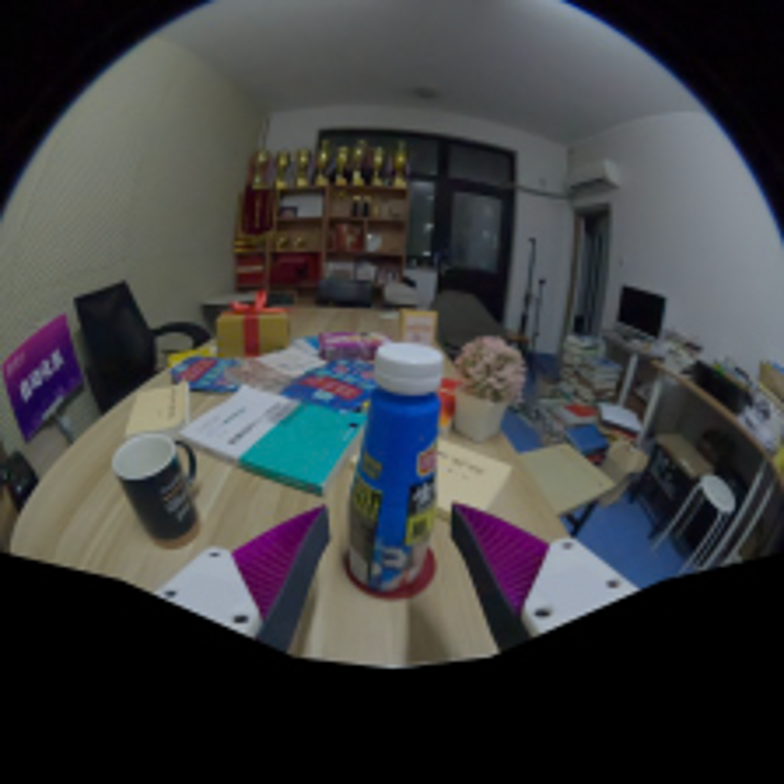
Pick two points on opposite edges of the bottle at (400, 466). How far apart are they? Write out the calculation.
Actual span: about 4.8 cm
Edge pixels: (357, 465), (434, 468)
Apparent span = sqrt((434 - 357)^2 + (468 - 465)^2) = 77 px
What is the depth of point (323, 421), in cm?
47.7
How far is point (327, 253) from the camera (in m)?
2.94
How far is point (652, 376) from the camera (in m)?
1.84
